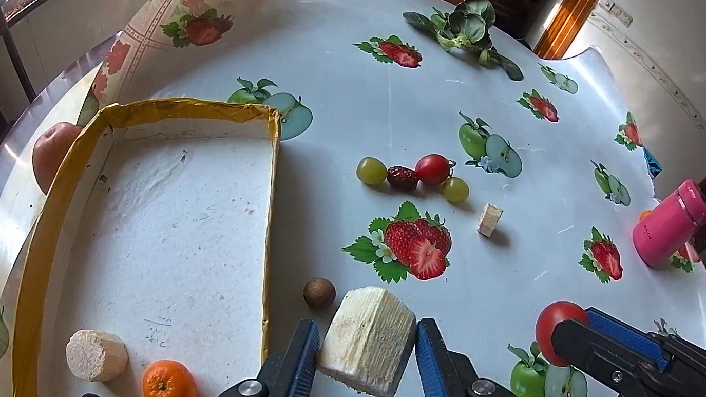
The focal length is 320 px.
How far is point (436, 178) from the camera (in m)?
0.282
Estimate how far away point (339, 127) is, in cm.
29.6
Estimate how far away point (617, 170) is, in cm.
40.9
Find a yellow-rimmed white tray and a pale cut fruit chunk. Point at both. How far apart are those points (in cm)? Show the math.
Yellow-rimmed white tray: pixel (149, 246), depth ≈ 20.3 cm
Pale cut fruit chunk: pixel (365, 350), depth ≈ 10.2 cm
Difference across the image ≈ 17.1 cm
Depth difference = 20.3 - 10.2 = 10.1 cm
Total distance = √(difference across the image² + depth difference²) = √(17.1² + 10.1²) = 19.9 cm
